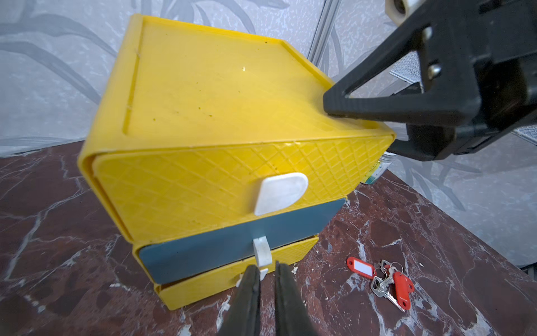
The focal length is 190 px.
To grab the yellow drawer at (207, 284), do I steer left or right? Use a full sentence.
To bring the tool in line with the yellow drawer at (207, 284), nudge it left.
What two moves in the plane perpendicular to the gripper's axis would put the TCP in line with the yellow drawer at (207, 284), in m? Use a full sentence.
The alignment correction needed for the yellow drawer at (207, 284) in gripper coordinates is 0.06m left and 0.10m down.
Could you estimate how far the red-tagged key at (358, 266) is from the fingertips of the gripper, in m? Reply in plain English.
Straight-line range from the fingertips to the red-tagged key at (358, 266): 0.28m.
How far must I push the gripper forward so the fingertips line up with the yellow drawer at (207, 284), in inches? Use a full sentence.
Ignoring sideways offset, the yellow drawer at (207, 284) is ahead of the fingertips along the tool axis by 2in.
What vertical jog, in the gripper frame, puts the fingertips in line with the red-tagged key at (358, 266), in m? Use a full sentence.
The up/down move of the end effector in its own frame that lines it up with the red-tagged key at (358, 266) is 0.19m down.
